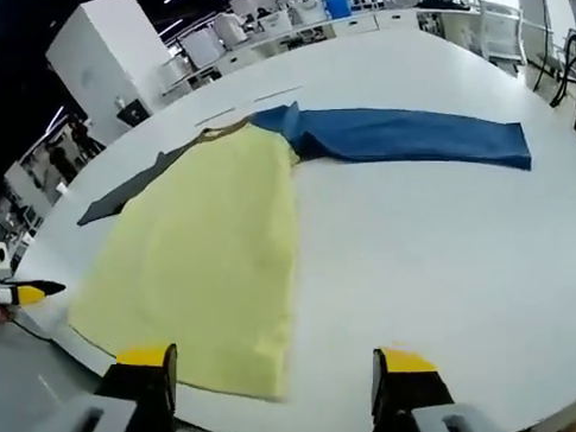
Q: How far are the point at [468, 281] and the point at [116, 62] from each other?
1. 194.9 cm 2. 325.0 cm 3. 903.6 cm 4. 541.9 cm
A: 2
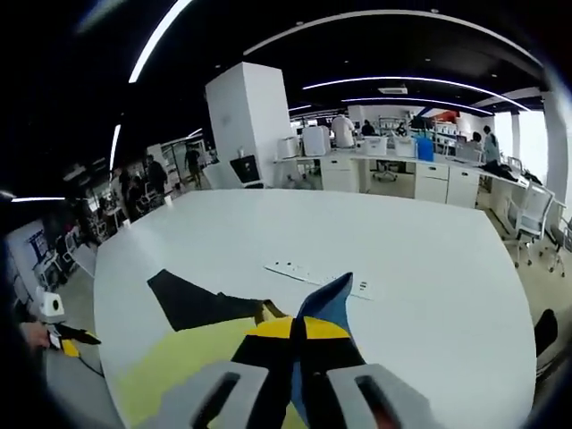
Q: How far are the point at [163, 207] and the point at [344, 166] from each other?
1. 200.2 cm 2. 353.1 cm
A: 1
